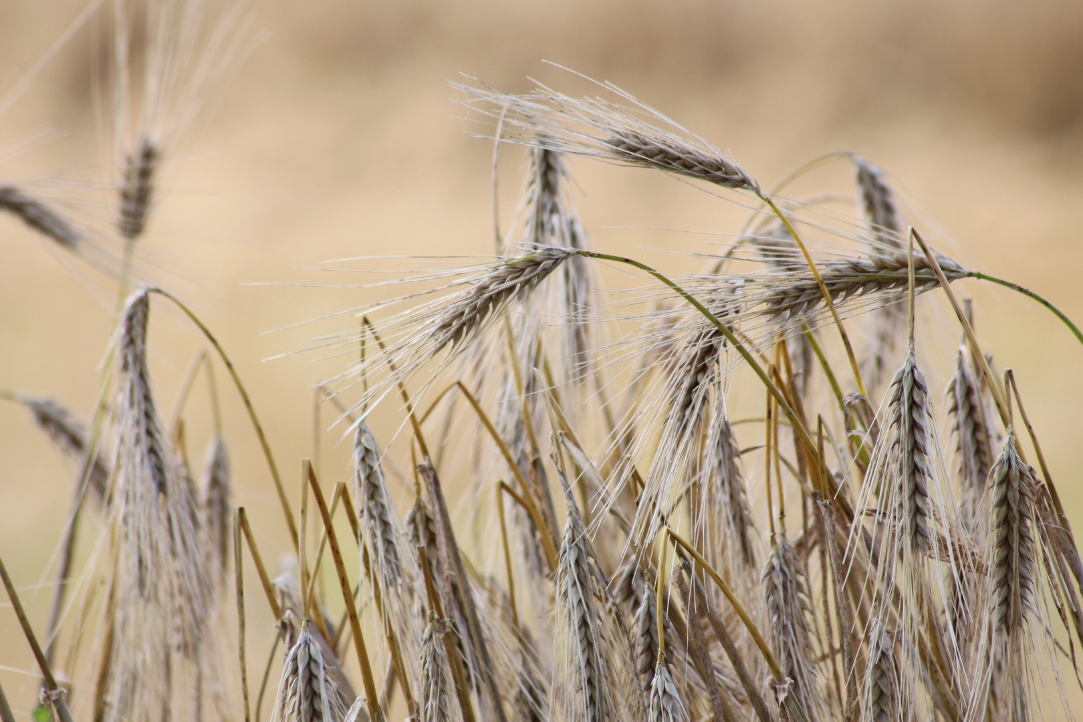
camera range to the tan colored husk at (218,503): 43 centimetres
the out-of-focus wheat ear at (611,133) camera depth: 29 centimetres
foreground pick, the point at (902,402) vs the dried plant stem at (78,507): The point at (902,402)
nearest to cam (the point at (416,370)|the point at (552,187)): The point at (416,370)
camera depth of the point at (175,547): 34 centimetres
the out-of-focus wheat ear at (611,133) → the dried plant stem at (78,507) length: 27 centimetres
